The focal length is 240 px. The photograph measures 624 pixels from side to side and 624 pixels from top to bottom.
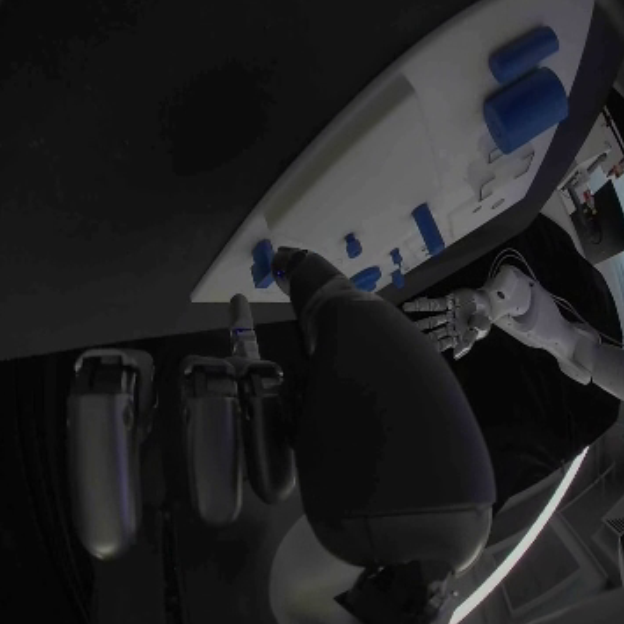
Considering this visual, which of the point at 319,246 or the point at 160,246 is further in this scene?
the point at 319,246

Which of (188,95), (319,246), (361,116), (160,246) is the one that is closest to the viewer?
(188,95)

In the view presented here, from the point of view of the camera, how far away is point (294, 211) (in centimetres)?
14.2

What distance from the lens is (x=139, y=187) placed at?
9.8cm

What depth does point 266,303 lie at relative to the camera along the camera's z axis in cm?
31.2

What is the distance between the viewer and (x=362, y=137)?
0.110m

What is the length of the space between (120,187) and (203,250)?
0.261 feet

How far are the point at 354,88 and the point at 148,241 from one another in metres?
0.144

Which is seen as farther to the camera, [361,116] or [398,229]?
[398,229]

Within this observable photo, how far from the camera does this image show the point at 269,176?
138mm

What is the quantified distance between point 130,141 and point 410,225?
0.233 metres

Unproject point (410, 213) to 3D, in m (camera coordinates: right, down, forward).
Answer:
(0.091, -0.073, 0.202)

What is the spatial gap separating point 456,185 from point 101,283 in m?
0.335

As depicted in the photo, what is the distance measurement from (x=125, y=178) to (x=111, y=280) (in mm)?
82

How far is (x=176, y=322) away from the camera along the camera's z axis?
0.803ft

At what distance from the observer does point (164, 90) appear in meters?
0.069

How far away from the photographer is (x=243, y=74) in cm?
8.1

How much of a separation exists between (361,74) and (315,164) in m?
0.047

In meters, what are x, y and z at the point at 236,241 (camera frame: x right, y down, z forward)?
(-0.056, -0.043, 0.169)

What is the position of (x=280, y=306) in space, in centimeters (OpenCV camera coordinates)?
(-4.7, -0.6, 34.9)

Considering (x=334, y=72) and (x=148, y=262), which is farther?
(x=148, y=262)

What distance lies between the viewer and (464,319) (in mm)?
446

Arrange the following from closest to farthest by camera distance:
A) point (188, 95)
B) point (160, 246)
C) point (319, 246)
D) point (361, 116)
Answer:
1. point (188, 95)
2. point (361, 116)
3. point (160, 246)
4. point (319, 246)
